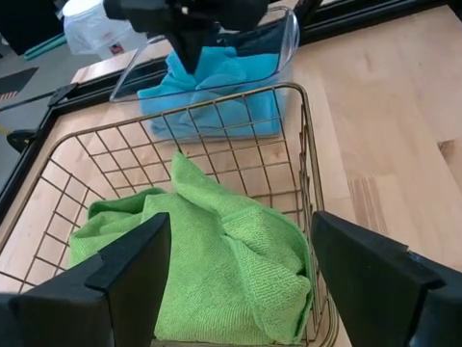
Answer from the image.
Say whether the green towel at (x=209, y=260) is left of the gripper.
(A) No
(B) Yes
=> (B)
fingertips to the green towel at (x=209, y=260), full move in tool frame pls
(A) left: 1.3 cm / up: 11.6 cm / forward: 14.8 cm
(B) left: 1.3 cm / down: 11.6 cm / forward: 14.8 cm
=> (B)
